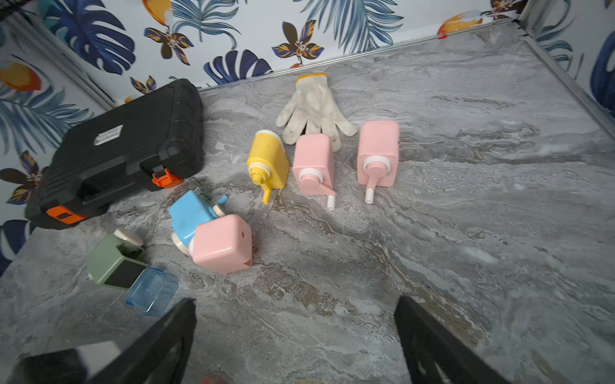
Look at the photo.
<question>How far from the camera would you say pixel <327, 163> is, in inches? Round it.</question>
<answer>Close to 12 inches.</answer>
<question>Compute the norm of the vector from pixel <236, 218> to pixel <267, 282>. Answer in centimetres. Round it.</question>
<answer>10 centimetres or so.</answer>
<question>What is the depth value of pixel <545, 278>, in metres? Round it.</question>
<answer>Its depth is about 0.25 metres.</answer>
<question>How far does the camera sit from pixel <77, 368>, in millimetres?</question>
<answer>Its depth is about 132 millimetres.</answer>
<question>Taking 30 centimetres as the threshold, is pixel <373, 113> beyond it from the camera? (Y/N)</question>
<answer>Y.</answer>
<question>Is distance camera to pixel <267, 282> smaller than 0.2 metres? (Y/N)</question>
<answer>N.</answer>
